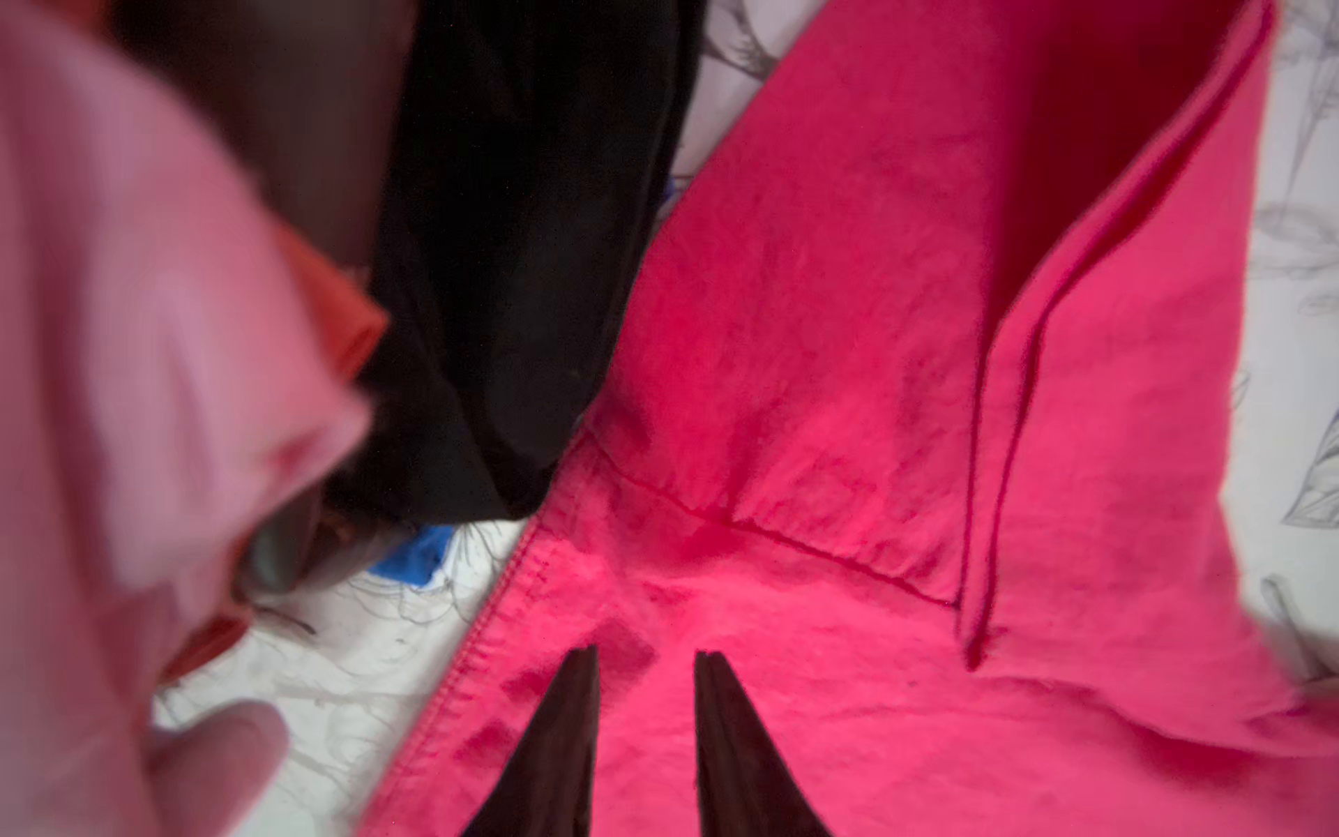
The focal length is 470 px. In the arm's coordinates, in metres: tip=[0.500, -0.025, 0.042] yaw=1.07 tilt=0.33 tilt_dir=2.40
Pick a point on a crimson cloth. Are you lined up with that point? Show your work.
Crimson cloth: pixel (890, 478)
Going straight down, the gripper lands at: (643, 603)
Gap right in the picture ≈ 0.061 m
Gap up in the picture ≈ 0.031 m
Picture right, in the arm's axes = (cos(yaw), sin(yaw)) = (cos(1.07), sin(1.07)) = (0.480, 0.877)
Picture up, in the arm's axes = (-sin(yaw), cos(yaw)) = (-0.877, 0.480)
Move = gap right × picture right + gap up × picture up = 0.061 × (0.480, 0.877) + 0.031 × (-0.877, 0.480) = (0.002, 0.068) m
New position = tip + move = (0.500, -0.025) + (0.002, 0.068) = (0.502, 0.043) m
Distance to move = √(0.002² + 0.068²) = 0.068 m
Lined up (within 0.02 m)? 0.068 ≥ 0.02, so no
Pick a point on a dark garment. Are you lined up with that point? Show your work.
Dark garment: pixel (546, 91)
Going straight down, the gripper lands at: (643, 603)
Gap right in the picture ≈ -0.017 m
Gap up in the picture ≈ 0.101 m
Picture right, in the arm's axes = (cos(yaw), sin(yaw)) = (cos(1.07), sin(1.07)) = (0.480, 0.877)
Picture up, in the arm's axes = (-sin(yaw), cos(yaw)) = (-0.877, 0.480)
Move = gap right × picture right + gap up × picture up = -0.017 × (0.480, 0.877) + 0.101 × (-0.877, 0.480) = (-0.097, 0.034) m
New position = tip + move = (0.500, -0.025) + (-0.097, 0.034) = (0.403, 0.009) m
Distance to move = √((-0.097)² + 0.034²) = 0.103 m
Lined up (within 0.02 m)? 0.103 ≥ 0.02, so no
